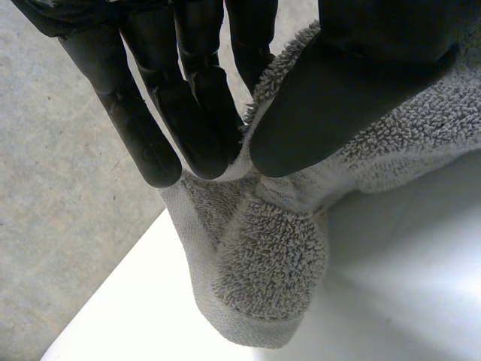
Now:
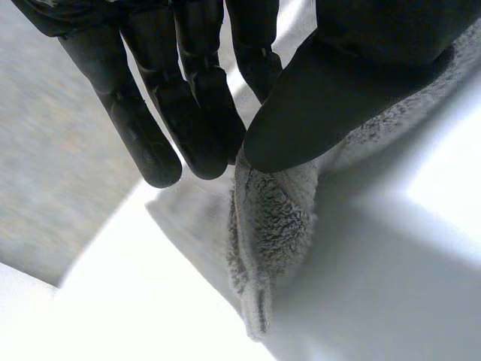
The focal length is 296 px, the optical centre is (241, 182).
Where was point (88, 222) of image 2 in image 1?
[71, 300]
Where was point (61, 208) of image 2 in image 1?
[43, 287]
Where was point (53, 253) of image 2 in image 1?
[31, 335]
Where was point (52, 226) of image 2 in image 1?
[33, 306]
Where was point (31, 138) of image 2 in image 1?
[18, 217]
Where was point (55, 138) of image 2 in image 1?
[43, 217]
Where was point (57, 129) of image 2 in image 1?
[45, 208]
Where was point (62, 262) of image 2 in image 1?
[40, 345]
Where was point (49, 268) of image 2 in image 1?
[26, 352]
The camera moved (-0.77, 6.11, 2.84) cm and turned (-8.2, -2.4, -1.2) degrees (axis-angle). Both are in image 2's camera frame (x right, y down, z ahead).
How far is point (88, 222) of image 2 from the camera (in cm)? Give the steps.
Same point in image 1: (71, 300)
Lens distortion: small
Corrected for the turn = (71, 300) rotated by (8.2, 2.4, 1.2) degrees = (92, 248)
Disparity in y = 248 - 222 = 26 px
Pixels from centre = 248 - 182 = 66 px
Depth = (focal length * move down - pixels from centre * move ahead) / disparity = (296 * 6.11 - 66 * 2.84) / 26 = (1808.56 - 187.44) / 26 = 1621.12 / 26 = 62.4 cm
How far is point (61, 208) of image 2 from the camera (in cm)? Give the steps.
Same point in image 1: (43, 287)
Lens distortion: small
Corrected for the turn = (43, 287) rotated by (8.2, 2.4, 1.2) degrees = (66, 236)
Disparity in y = 236 - 208 = 28 px
Pixels from centre = 236 - 182 = 54 px
Depth = (focal length * move down - pixels from centre * move ahead) / disparity = (296 * 6.11 - 54 * 2.84) / 28 = (1808.56 - 153.36) / 28 = 1655.2 / 28 = 59.1 cm
